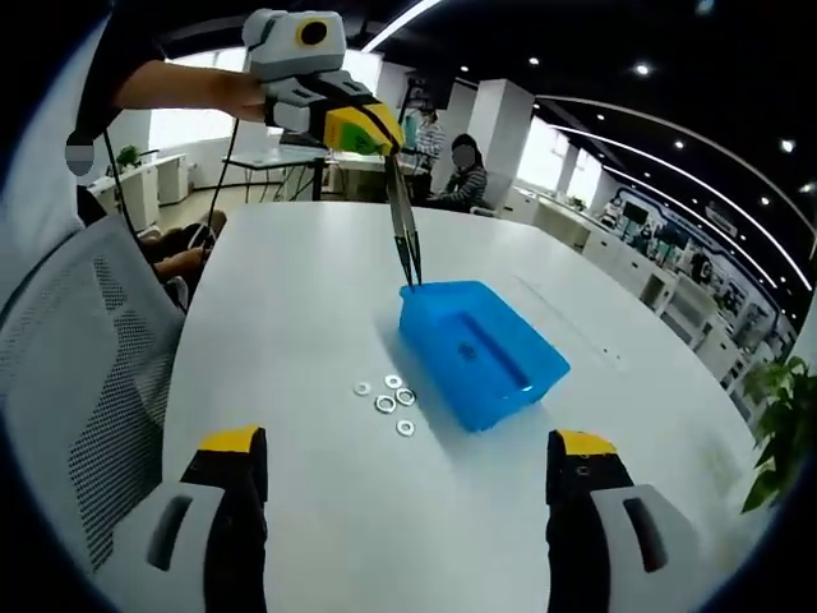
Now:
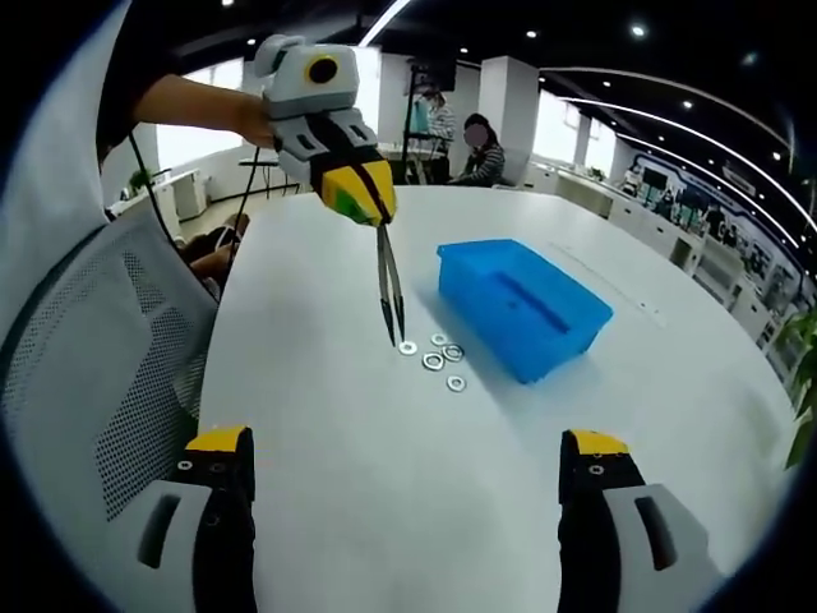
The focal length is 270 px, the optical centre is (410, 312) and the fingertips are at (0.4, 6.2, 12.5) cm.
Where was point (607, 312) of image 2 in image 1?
[564, 367]
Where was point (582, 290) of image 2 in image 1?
[542, 342]
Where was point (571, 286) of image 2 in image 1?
[531, 337]
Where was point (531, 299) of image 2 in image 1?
[491, 344]
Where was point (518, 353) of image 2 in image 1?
[469, 401]
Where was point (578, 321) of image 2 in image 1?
[535, 372]
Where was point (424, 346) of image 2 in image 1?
[378, 388]
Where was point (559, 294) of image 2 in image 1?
[519, 342]
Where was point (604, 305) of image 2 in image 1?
[562, 360]
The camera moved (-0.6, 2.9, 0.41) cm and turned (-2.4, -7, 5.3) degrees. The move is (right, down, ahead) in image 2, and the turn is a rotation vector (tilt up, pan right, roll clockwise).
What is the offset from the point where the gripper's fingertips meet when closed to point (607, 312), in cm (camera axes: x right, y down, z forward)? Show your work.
Same point in image 1: (564, 367)
Lens distortion: too large to triangulate
Depth by eye ≈ 21.5 cm
Right of the camera ≈ 19.3 cm
Down from the camera ≈ 0.0 cm
Offset = (right, down, depth) - fingertips = (19.3, 0.0, 21.5) - (0.4, 6.2, 12.5) = (18.9, -6.2, 9.0) cm
Between the fingers? no
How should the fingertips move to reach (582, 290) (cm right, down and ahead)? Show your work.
Same point in image 1: (542, 342)
Lens distortion: too large to triangulate
Depth by eye ≈ 24.3 cm
Right of the camera ≈ 18.2 cm
Down from the camera ≈ -2.3 cm
Offset = (right, down, depth) - fingertips = (18.2, -2.3, 24.3) - (0.4, 6.2, 12.5) = (17.8, -8.5, 11.8) cm
Between the fingers? no
